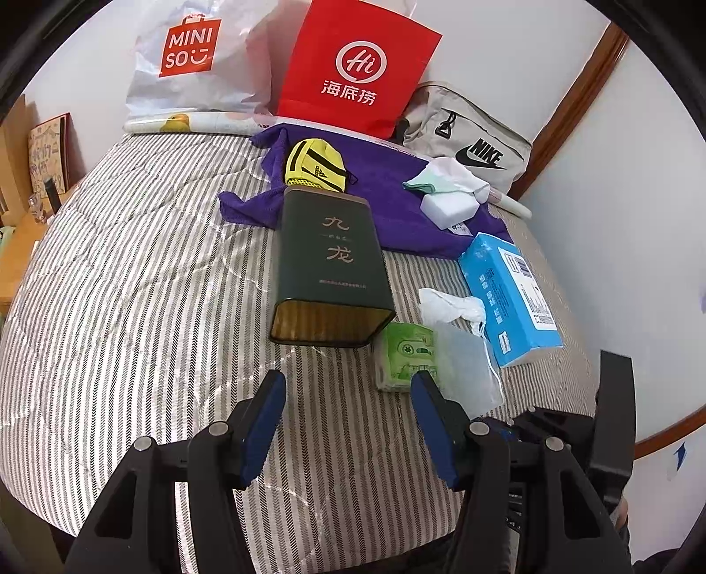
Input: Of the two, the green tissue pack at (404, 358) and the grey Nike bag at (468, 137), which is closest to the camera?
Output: The green tissue pack.
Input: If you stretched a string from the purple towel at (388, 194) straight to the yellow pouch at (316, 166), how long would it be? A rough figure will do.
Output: 12 centimetres.
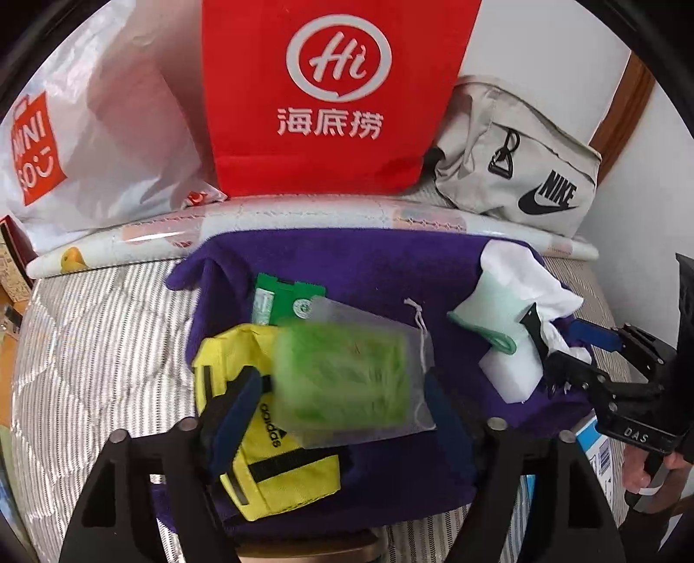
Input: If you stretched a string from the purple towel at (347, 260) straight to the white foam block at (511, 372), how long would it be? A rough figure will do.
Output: 16 centimetres.
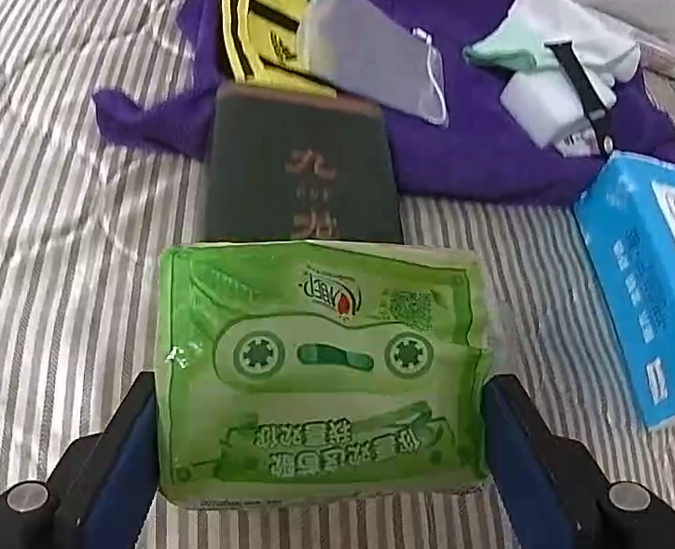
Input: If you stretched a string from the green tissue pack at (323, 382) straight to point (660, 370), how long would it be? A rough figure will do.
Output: 24 centimetres.
